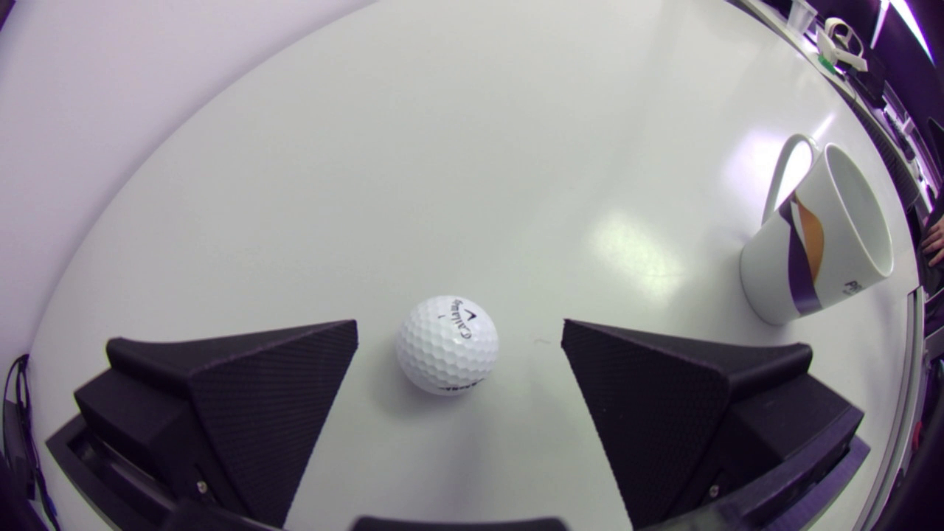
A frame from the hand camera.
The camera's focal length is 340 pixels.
> Measured side to side, is the white golf ball @ <446, 345> larger than 2 cm? (Y/N)
Y
